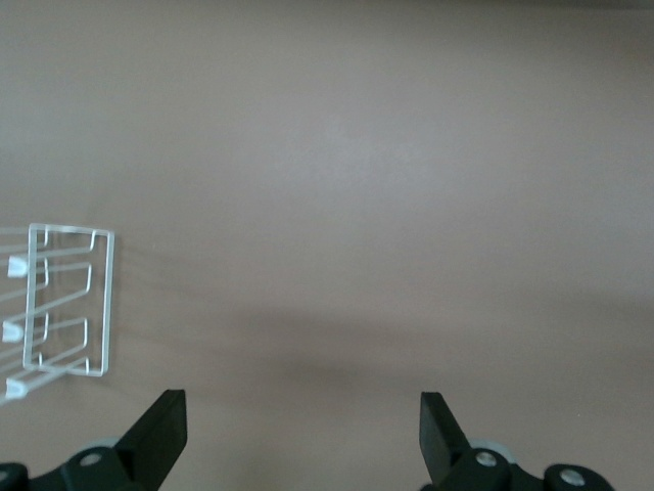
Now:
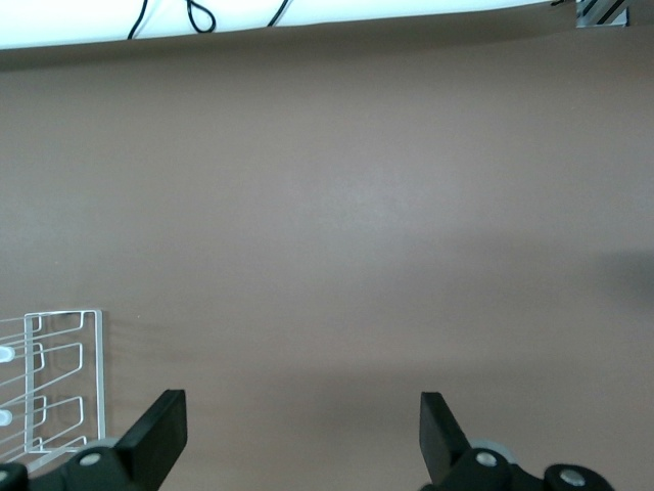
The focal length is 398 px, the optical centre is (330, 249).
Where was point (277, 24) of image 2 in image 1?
out of view
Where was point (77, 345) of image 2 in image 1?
[85, 266]
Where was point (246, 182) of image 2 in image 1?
[287, 117]
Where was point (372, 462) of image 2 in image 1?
[378, 418]
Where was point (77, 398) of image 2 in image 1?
[82, 320]
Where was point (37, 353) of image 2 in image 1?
[41, 268]
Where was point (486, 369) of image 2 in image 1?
[505, 344]
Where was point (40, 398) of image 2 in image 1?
[42, 316]
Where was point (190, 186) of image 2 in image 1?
[224, 112]
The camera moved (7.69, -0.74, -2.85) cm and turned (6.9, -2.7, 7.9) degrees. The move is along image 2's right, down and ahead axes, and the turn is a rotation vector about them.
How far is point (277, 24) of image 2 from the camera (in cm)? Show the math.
Same point in image 1: out of view, so can't triangulate
Estimated depth: about 63.9 cm
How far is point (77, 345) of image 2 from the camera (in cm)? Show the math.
Same point in image 1: (85, 266)
Lens distortion: small
Without the rotation = (85, 266) rotated by (-6.9, 2.7, -7.9) degrees = (114, 345)
Shift in x = 114 - 77 = 37 px
Pixels from centre = 114 - 330 = -216 px
Depth = (focal length * move right - pixels from centre * move ahead) / shift = (398 * 7.69 - (-216) * (-2.85)) / 37 = (3060.62 - 615.6) / 37 = 2445.02 / 37 = 66.1 cm
